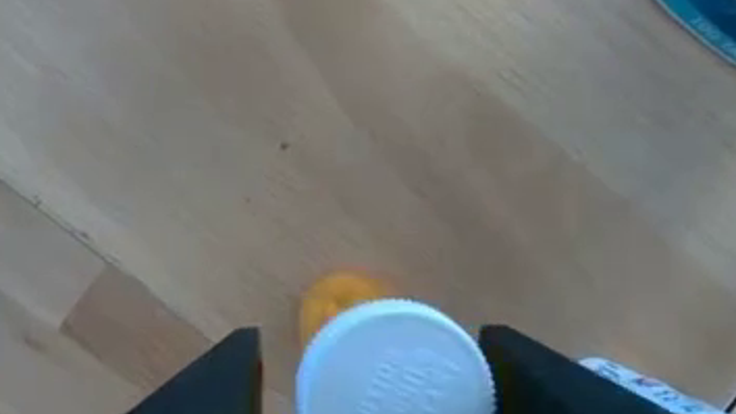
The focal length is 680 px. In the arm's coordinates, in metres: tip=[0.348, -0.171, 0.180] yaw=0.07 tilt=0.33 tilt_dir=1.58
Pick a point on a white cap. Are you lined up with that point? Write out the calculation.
White cap: at (393, 394)
Where the gripper would land: (382, 352)
Offset right in the image ≈ -0.001 m
Offset up in the image ≈ -0.001 m
Image right, in the arm's axes = (cos(yaw), sin(yaw)) = (cos(0.07), sin(0.07)) = (0.998, 0.070)
Image up, in the arm's axes = (-sin(yaw), cos(yaw)) = (-0.070, 0.998)
Move = offset right * image right + offset up * image up = -0.001 * (0.998, 0.070) + (-0.001) * (-0.070, 0.998) = (-0.001, -0.001) m
Goal = tip + move = (0.348, -0.171) + (-0.001, -0.001) = (0.347, -0.172) m
Distance to move = sqrt((-0.001)^2 + (-0.001)^2) = 0.001 m
Lined up (within 0.02 m)? 0.001 < 0.02, so yes
